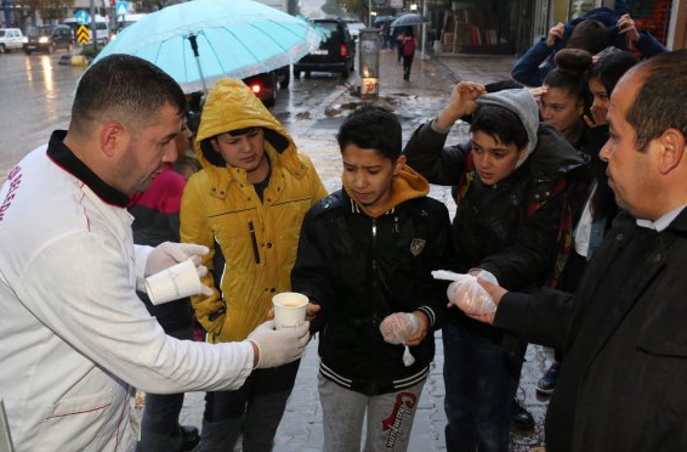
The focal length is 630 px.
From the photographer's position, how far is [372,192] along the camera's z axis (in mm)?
2514

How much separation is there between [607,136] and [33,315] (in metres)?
2.84

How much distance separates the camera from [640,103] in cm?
150

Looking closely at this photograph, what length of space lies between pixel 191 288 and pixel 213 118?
93 cm

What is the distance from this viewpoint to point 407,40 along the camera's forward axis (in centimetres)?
2083

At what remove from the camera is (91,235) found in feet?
5.51

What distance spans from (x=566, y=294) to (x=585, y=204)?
1354mm

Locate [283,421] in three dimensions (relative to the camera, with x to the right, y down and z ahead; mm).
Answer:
(-364, 1180, 3774)

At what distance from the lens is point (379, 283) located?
2.57 m

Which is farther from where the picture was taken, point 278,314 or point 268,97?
point 268,97

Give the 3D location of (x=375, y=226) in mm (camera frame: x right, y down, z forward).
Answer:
(131, 3, 2559)

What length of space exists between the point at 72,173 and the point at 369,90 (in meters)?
15.8

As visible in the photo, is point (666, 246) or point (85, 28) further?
point (85, 28)

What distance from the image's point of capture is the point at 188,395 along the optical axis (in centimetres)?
410

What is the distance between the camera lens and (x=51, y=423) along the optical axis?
1.81 meters

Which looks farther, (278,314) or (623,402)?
(278,314)

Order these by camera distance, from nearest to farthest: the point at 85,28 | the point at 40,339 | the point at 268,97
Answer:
the point at 40,339
the point at 268,97
the point at 85,28

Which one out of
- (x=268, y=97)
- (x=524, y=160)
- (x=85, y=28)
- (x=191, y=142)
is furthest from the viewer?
(x=85, y=28)

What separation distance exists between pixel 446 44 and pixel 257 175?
31.3m

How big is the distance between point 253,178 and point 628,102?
175cm

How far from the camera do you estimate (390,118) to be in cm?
260

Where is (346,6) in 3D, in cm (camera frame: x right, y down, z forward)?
(33, -2471, 7100)

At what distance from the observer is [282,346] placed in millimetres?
2094
